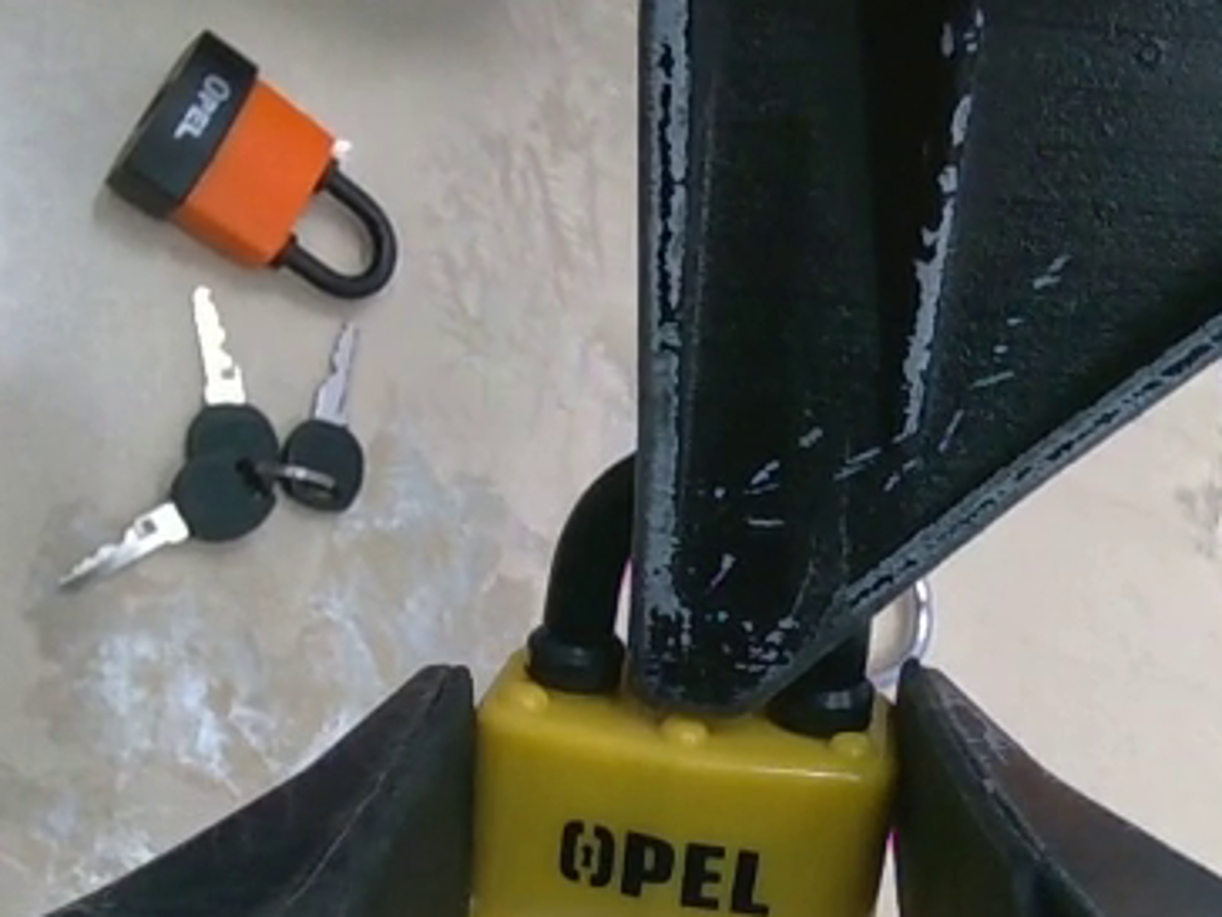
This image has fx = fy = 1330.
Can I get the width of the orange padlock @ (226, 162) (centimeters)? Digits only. 4.3
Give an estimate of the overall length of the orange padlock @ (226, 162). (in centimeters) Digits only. 7.4
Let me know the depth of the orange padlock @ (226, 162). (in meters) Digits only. 0.321
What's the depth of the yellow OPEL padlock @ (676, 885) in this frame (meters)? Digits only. 0.134
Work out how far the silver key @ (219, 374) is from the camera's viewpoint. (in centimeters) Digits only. 33.4
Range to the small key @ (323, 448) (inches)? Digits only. 13.5
